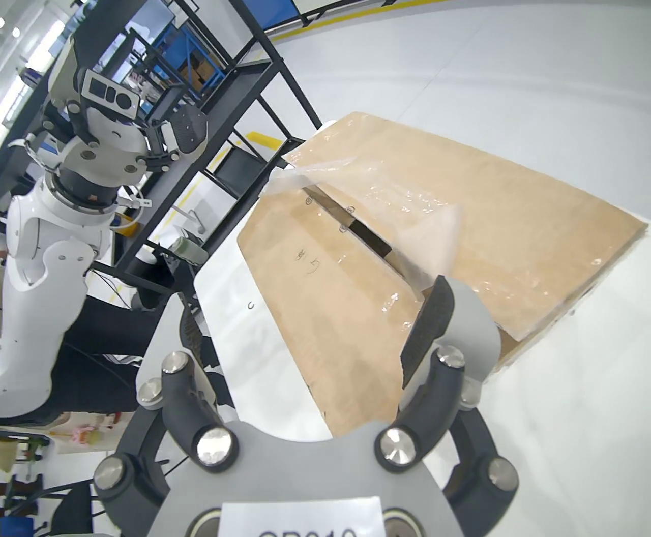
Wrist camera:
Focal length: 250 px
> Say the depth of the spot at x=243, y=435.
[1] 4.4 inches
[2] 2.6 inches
[2] 2.6 inches
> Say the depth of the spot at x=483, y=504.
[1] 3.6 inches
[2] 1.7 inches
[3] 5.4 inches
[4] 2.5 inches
[4] 2.5 inches
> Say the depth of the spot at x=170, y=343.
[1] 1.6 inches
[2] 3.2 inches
[2] 3.2 inches
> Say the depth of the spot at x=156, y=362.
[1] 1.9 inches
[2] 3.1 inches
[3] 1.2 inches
[2] 3.1 inches
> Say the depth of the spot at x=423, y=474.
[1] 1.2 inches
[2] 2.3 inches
[2] 2.3 inches
